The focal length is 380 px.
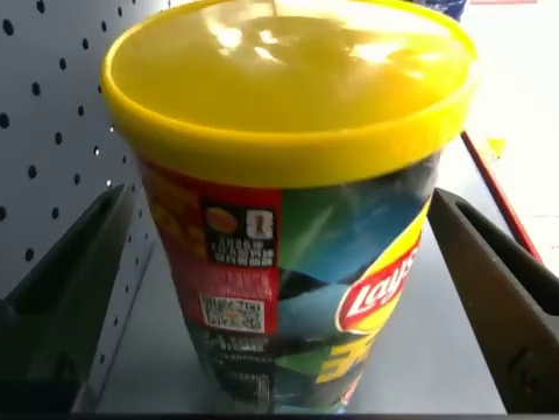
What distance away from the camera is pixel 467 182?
0.345m

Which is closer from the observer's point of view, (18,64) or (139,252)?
(18,64)

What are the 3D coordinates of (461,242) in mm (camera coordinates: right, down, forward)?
(51, 9, 109)

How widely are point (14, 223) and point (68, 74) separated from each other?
0.260 ft

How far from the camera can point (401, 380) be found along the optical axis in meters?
0.220

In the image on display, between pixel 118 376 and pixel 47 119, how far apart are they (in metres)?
0.151

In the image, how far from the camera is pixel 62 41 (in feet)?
0.565

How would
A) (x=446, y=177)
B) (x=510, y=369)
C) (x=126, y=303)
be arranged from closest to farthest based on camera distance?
(x=510, y=369) → (x=126, y=303) → (x=446, y=177)

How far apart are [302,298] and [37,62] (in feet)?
0.507

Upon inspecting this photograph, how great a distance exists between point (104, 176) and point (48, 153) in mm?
52

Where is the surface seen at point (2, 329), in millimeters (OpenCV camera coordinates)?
(-53, 23, 68)

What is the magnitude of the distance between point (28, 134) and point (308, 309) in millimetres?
139

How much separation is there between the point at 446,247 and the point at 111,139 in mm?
191

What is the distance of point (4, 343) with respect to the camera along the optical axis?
0.066 metres

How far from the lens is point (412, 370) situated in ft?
0.738

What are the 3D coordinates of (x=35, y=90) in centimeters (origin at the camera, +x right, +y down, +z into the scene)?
(-10.3, -5.1, 15.4)

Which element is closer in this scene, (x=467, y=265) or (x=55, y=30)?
(x=467, y=265)

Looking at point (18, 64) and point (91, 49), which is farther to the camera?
point (91, 49)

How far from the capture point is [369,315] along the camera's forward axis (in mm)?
95

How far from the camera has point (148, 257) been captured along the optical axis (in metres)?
0.281

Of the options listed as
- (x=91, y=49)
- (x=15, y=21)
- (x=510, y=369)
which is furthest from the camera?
(x=91, y=49)

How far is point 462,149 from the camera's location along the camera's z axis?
388 millimetres

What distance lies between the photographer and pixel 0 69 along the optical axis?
0.134m
